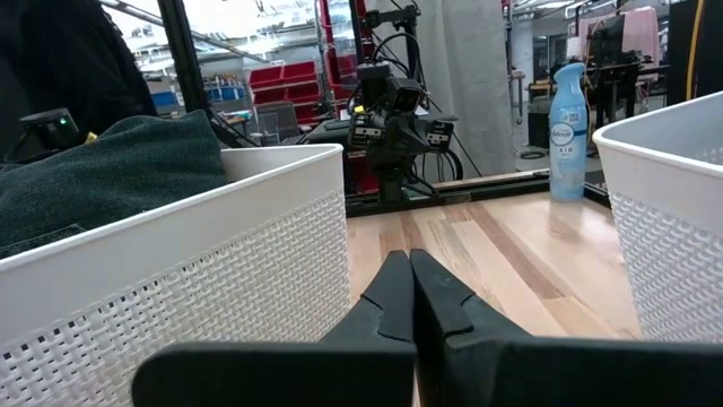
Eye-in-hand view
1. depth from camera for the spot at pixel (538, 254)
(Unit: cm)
52.0
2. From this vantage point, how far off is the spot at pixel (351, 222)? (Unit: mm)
755
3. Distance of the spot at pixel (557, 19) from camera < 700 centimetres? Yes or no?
Yes
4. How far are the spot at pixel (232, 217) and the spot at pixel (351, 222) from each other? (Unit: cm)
59.8
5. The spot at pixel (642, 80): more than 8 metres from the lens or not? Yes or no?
No
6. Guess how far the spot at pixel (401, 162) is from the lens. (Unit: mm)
761
